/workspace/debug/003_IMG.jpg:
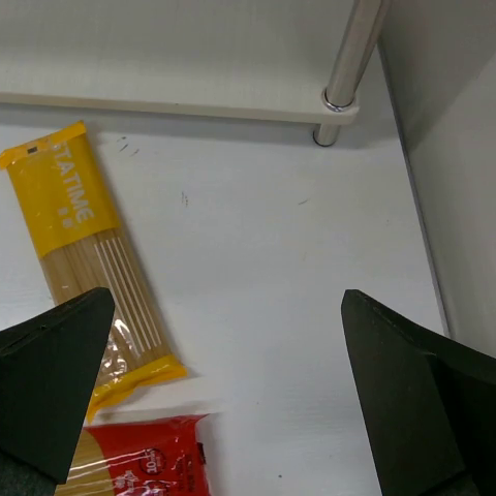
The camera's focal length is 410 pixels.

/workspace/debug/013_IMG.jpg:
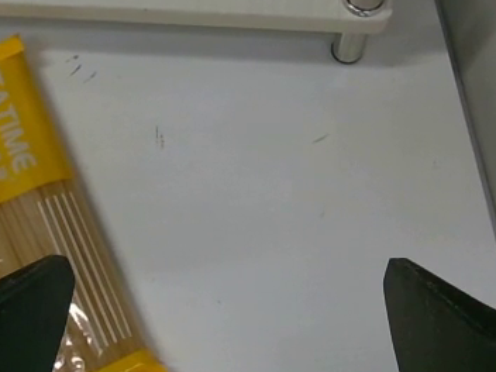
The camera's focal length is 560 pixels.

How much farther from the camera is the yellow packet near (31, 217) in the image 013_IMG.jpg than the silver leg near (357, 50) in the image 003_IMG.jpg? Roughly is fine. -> 7cm
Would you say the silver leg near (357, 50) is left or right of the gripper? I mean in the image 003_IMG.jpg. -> right
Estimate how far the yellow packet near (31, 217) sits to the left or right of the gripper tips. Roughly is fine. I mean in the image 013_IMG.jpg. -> left: 14cm
